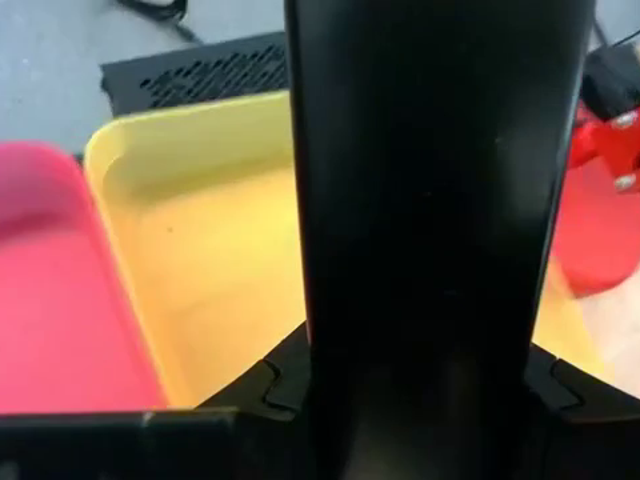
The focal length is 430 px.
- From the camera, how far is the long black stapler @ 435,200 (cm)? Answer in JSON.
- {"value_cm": 5.5}
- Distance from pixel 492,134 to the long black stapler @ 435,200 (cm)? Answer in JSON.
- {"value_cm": 1.1}
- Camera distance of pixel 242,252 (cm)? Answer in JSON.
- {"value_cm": 24.2}
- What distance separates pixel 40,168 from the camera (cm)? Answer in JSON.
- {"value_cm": 16.2}
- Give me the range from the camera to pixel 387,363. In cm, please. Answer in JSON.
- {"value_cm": 6.5}
